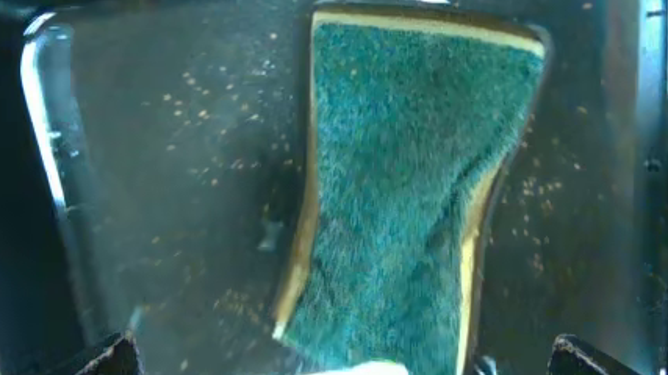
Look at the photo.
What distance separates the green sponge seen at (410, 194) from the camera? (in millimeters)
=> I'd estimate 124 millimeters.
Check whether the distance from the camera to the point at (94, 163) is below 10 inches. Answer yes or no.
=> Yes.
